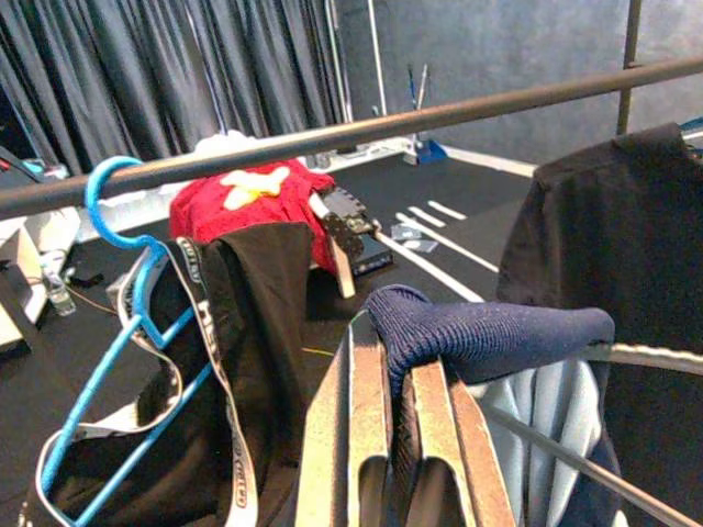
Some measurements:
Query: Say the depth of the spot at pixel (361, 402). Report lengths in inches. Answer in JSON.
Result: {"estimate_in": 2.9}
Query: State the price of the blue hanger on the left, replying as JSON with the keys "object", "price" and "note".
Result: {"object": "blue hanger", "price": null, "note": "The price can't be told from the photo."}
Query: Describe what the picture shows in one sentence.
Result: A gripper pinches dark blue ribbed fabric near a metal rail where a blue hanger and dark clothes hang, with a red cloth, a dark floor with white strips and grey curtains behind.
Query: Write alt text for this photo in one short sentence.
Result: A gripper holds a piece of ribbed navy fabric in front of a clothes rail with dark garments.
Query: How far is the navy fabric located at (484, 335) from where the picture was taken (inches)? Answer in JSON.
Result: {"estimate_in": 3.5}
